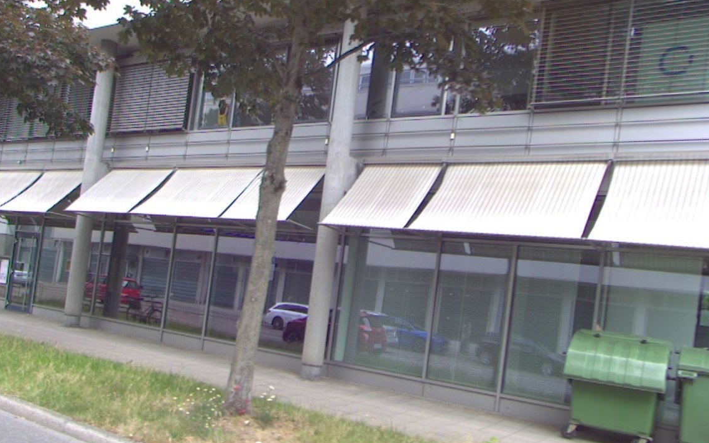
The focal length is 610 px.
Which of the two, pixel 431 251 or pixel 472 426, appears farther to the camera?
pixel 431 251

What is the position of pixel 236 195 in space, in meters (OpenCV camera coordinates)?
(-2.41, -0.49, 12.60)

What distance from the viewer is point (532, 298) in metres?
10.3

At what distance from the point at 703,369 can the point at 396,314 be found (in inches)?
212

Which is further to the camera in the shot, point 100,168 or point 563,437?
point 100,168

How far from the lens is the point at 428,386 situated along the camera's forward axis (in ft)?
34.5

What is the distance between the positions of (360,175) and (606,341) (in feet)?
18.0

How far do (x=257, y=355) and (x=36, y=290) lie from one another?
13.1m

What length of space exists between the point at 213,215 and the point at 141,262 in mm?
6770

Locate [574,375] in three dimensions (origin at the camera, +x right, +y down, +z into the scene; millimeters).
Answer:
(2994, 2007, 8178)

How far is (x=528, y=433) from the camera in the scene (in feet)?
27.8

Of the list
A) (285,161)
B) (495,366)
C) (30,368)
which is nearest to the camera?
(285,161)

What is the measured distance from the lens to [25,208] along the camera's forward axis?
15.7m

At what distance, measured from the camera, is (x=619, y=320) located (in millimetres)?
9486

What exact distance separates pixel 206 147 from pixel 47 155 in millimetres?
6381

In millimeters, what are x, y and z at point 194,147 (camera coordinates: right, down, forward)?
(-3734, -1631, 14649)

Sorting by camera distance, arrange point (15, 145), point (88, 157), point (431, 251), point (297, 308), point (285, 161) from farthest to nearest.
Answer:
point (297, 308) → point (15, 145) → point (88, 157) → point (431, 251) → point (285, 161)

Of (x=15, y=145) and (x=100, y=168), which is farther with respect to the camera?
(x=15, y=145)

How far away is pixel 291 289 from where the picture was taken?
82.4 ft

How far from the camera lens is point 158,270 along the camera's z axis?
19.9m

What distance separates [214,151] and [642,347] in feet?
32.4

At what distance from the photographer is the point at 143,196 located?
1396 centimetres

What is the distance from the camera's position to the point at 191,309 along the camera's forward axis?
21.0 m
